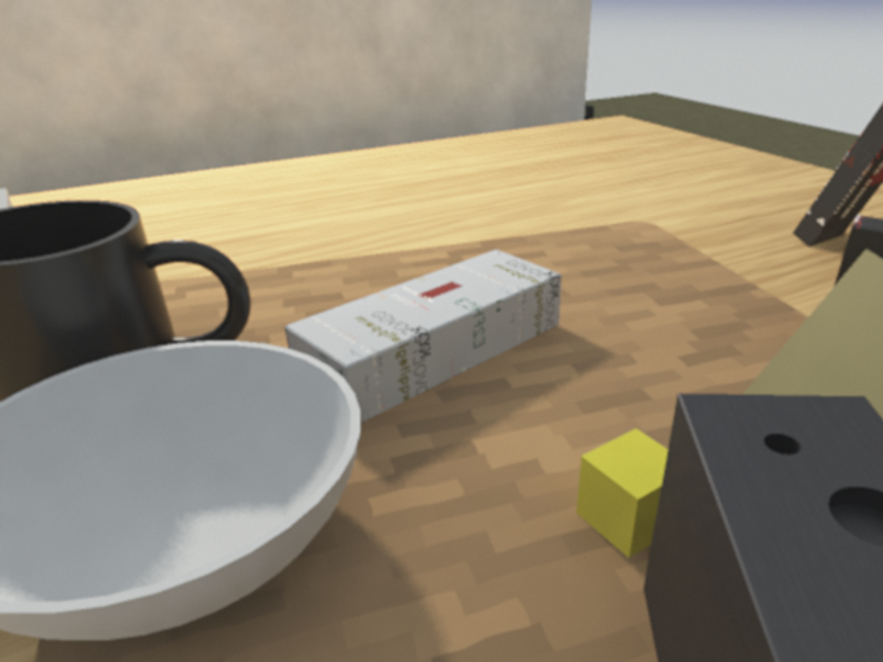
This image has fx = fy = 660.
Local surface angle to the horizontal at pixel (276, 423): 50°
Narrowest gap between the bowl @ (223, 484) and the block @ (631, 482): 0.074 metres
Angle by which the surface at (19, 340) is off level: 90°
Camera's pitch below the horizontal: 28°
